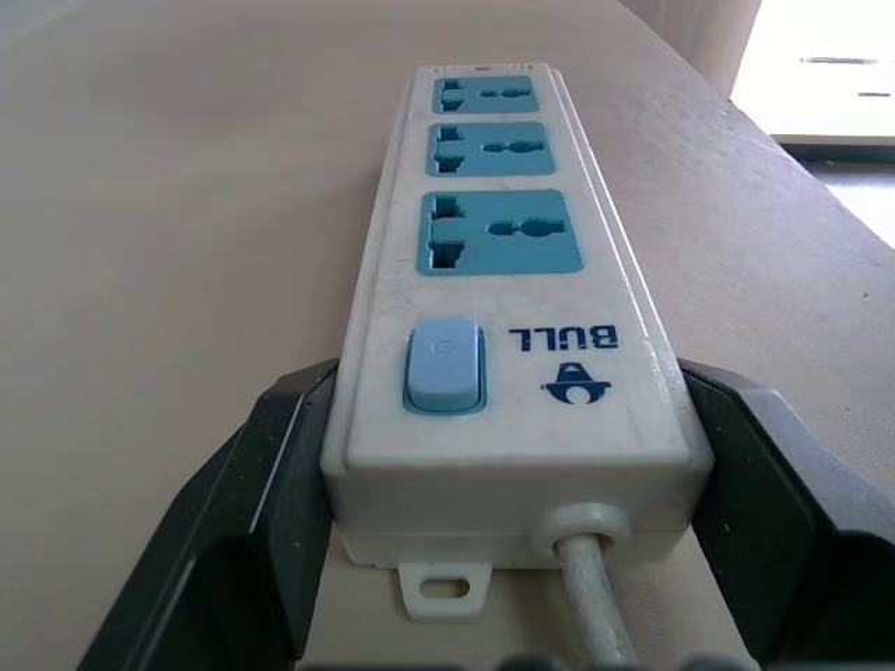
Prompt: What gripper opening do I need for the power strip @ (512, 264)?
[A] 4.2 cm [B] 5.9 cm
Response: B

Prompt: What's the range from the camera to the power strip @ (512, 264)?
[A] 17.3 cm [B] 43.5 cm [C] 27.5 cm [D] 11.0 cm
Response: D

